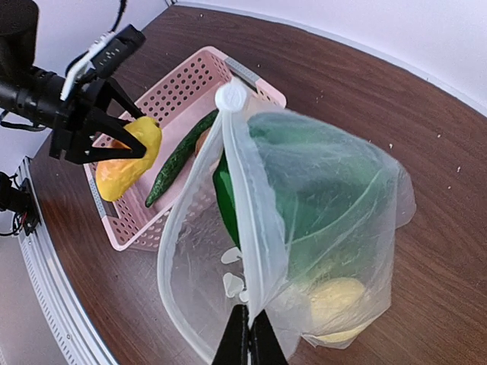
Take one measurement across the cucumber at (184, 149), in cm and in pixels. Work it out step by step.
Physical size ≈ 18.2 cm
Edges: (146, 206), (209, 113)
Apparent size = √((209 − 146)² + (206 − 113)²) = 112 px
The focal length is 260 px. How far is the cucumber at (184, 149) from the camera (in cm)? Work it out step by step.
Distance = focal length × physical size ÷ apparent size = 260 × 18.2 ÷ 112 = 42.2 cm
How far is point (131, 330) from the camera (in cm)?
33.5
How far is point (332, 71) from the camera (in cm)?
40.6
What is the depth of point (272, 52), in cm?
46.2
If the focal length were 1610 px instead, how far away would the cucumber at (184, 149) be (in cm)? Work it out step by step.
Distance = focal length × physical size ÷ apparent size = 1610 × 18.2 ÷ 112 = 261.6 cm
